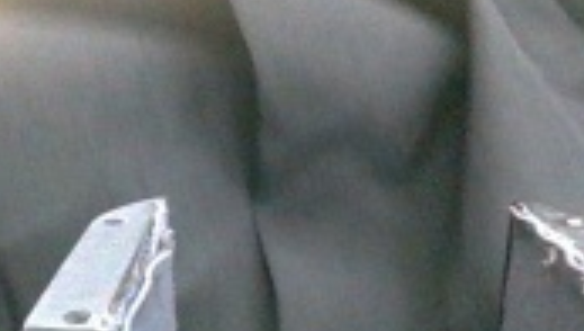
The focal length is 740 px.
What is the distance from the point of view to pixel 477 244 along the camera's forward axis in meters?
0.199

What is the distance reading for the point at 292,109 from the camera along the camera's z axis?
19.8 cm

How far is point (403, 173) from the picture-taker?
8.36 inches

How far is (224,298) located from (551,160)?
0.332ft

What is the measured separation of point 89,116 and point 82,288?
0.083 metres

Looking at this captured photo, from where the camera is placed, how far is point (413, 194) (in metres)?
0.211

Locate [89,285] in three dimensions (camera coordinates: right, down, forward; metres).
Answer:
(-0.023, 0.014, 0.082)

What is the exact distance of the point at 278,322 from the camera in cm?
18.0

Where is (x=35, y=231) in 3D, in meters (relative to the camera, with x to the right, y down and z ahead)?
(-0.048, 0.012, 0.134)

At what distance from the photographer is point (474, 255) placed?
0.651 feet

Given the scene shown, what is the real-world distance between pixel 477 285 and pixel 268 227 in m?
0.057

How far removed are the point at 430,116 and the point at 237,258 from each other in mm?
76

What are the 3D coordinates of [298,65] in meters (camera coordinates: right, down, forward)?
(0.002, -0.026, 0.199)

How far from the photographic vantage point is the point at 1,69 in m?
0.139

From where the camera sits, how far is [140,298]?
0.087 metres

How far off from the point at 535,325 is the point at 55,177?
9.3cm

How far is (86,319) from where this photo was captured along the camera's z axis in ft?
0.247
